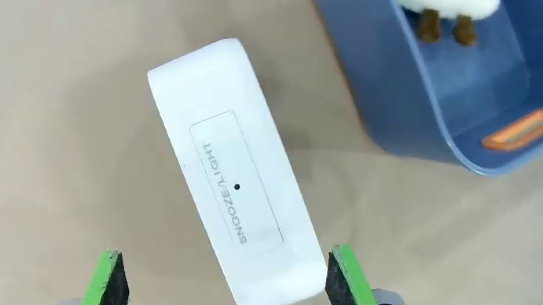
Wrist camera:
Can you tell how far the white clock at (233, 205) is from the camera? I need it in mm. Approximately 159 millimeters
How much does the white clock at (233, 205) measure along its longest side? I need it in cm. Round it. Approximately 13 centimeters
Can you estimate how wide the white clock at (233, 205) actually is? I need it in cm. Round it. Approximately 5 centimeters
